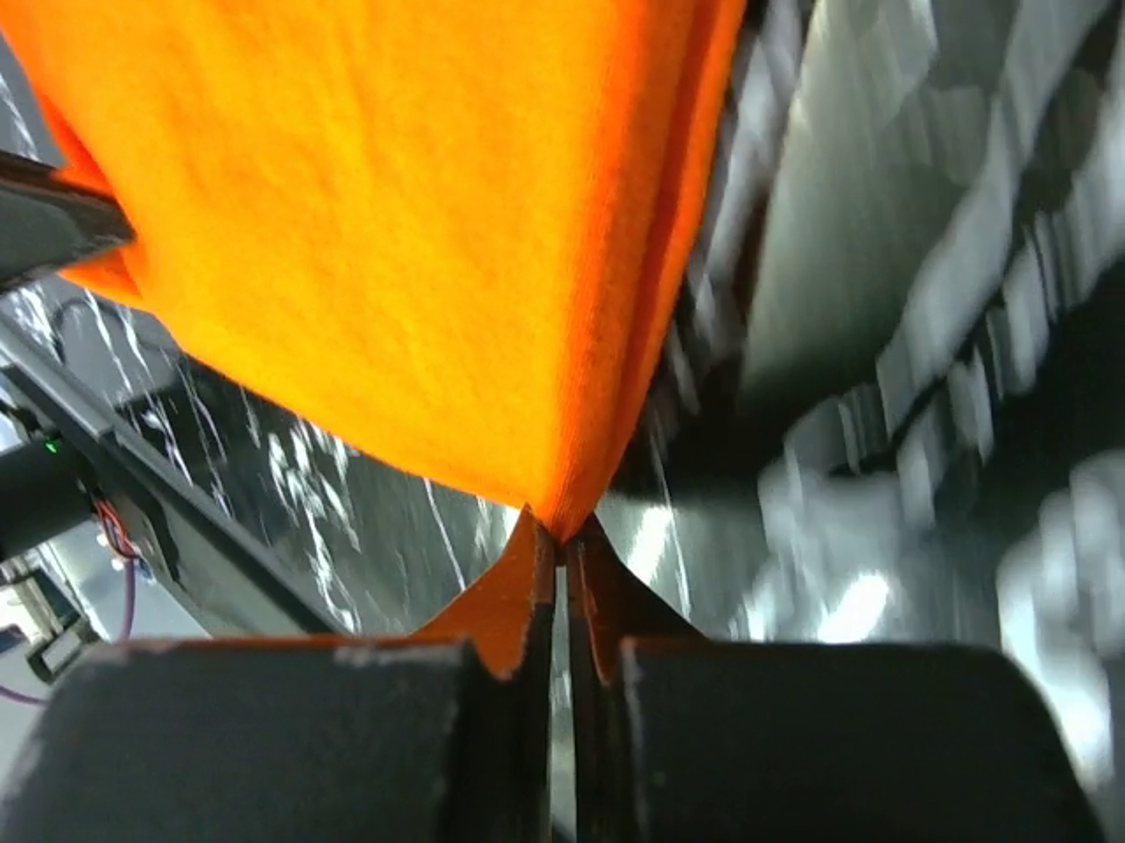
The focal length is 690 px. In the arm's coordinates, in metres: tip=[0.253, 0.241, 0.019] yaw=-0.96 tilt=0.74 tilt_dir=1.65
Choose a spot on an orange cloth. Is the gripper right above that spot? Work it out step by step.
Orange cloth: at (403, 246)
Going straight down, the gripper lands at: (595, 492)
Offset right in the picture ≈ -0.046 m
Offset up in the picture ≈ 0.051 m
Picture right, in the arm's axes = (cos(yaw), sin(yaw)) = (cos(-0.96), sin(-0.96)) = (0.574, -0.819)
Picture up, in the arm's axes = (-sin(yaw), cos(yaw)) = (0.819, 0.574)
Move = offset right · picture right + offset up · picture up = -0.046 · (0.574, -0.819) + 0.051 · (0.819, 0.574) = (0.015, 0.067) m
Goal = tip + move = (0.253, 0.241) + (0.015, 0.067) = (0.268, 0.308) m
Length of the move = √(0.015² + 0.067²) = 0.069 m
Lined up (within 0.02 m)? 0.069 ≥ 0.02, so no
